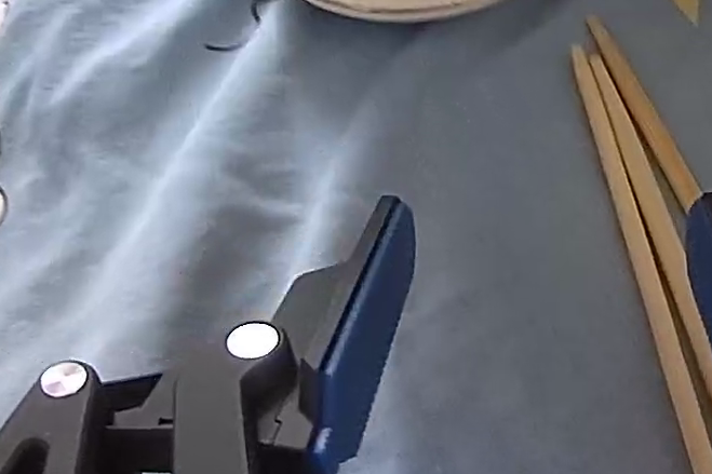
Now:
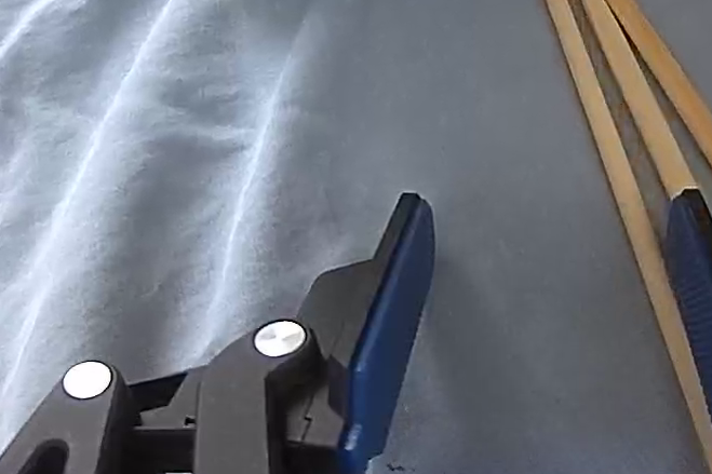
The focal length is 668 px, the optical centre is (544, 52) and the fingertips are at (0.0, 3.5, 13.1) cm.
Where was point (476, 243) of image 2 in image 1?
[505, 325]
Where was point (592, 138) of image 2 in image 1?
[619, 230]
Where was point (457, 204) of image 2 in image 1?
[490, 290]
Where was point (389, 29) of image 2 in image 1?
[438, 126]
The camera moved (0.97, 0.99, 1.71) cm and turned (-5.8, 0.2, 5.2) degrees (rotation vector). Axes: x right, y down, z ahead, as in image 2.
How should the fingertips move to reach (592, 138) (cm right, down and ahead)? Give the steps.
In image 1: (619, 230)
Lens distortion: small
Without the rotation = (619, 230) rotated by (5.8, -0.2, -5.2) degrees = (628, 152)
Parallax in x = 628 - 592 = 36 px
Pixels from centre = 628 - 544 = 84 px
Depth = (focal length · move right - pixels from centre · move ahead) / parallax = (668 · 0.97 - 84 · 1.71) / 36 = (647.96 - 143.64) / 36 = 504.32 / 36 = 14.0 cm
Right of the camera = (x - centre x) · depth / focal length = (592 - 544) · 14.0 / 668 = 1.0 cm
Down from the camera = (y - centre y) · depth / focal length = (138 - 52) · 14.0 / 668 = 1.8 cm
Offset = (right, down, depth) - fingertips = (1.0, 1.8, 14.0) - (0.0, 3.5, 13.1) = (1.0, -1.7, 0.9) cm
Between the fingers? maybe
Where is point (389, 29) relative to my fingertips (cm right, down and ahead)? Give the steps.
In image 1: (438, 126)
Lens distortion: small
Without the rotation = (438, 126) rotated by (5.8, -0.2, -5.2) degrees = (440, 68)
Parallax in x = 440 - 389 = 51 px
Pixels from centre = 440 - 544 = -104 px
Depth = (focal length · move right - pixels from centre · move ahead) / parallax = (668 · 0.97 - (-104) · 1.71) / 51 = (647.96 - (-177.84)) / 51 = 825.8 / 51 = 16.2 cm
Right of the camera = (x - centre x) · depth / focal length = (389 - 544) · 16.2 / 668 = -3.8 cm
Down from the camera = (y - centre y) · depth / focal length = (29 - 52) · 16.2 / 668 = -0.6 cm
Offset = (right, down, depth) - fingertips = (-3.8, -0.6, 16.2) - (0.0, 3.5, 13.1) = (-3.8, -4.1, 3.1) cm
Between the fingers? no
